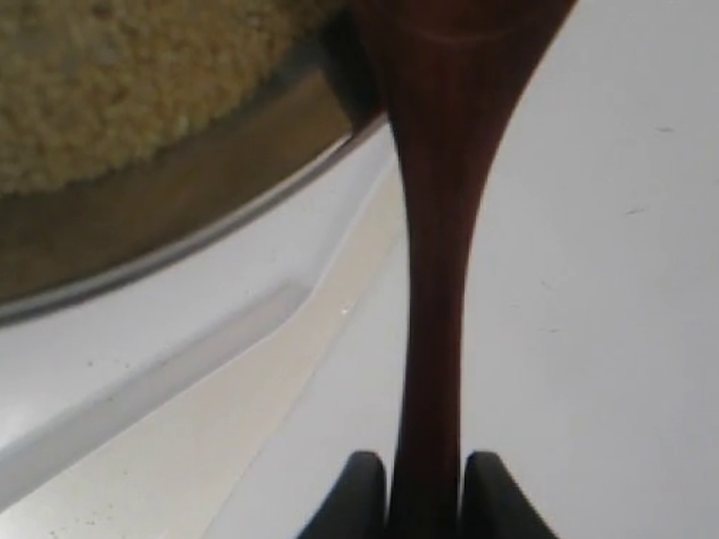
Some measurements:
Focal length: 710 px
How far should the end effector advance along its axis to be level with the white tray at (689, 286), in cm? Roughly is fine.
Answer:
Roughly 27 centimeters
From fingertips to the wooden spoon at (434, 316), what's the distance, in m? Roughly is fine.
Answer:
Roughly 0.03 meters
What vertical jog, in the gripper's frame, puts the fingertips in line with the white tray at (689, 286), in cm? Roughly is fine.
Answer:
5 centimeters down
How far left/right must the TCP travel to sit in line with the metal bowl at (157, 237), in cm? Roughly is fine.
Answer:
3 centimeters to the left
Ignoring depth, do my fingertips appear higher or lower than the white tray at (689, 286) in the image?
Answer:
Lower
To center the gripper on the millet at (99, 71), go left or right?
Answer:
Left
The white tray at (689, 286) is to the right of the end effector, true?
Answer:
Yep
